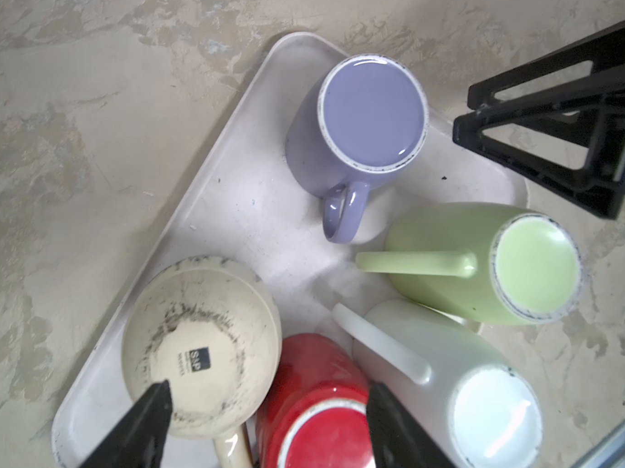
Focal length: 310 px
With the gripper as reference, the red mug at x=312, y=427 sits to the right.
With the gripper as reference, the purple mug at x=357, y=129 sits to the right.
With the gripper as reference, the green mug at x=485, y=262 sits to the right.
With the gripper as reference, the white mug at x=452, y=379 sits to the right.
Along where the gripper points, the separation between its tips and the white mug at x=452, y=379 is four centimetres.
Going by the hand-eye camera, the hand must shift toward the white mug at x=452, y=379 down.
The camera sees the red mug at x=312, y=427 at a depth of seventeen centimetres.
